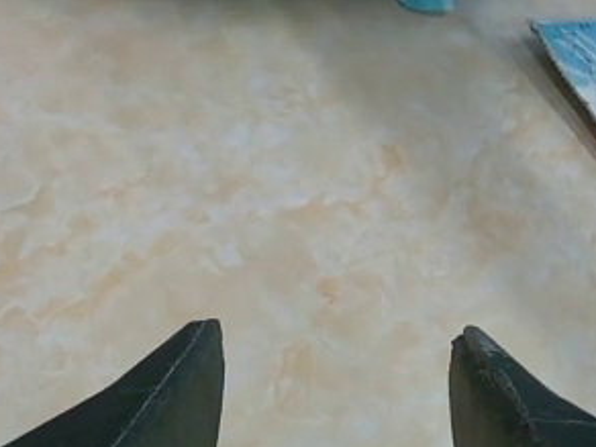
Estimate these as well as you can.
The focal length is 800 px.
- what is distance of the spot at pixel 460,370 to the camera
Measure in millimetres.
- about 132 mm
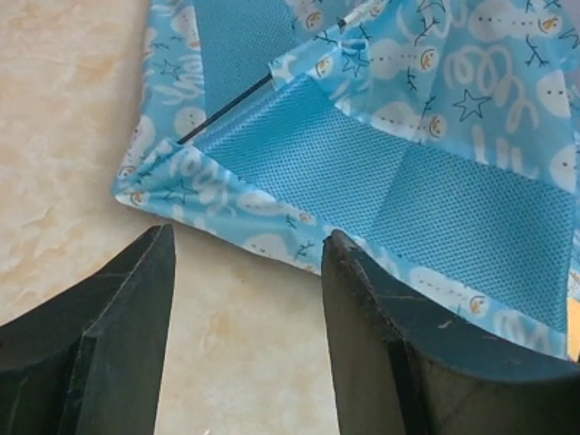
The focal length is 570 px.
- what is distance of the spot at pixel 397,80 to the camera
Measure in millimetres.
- about 454 mm
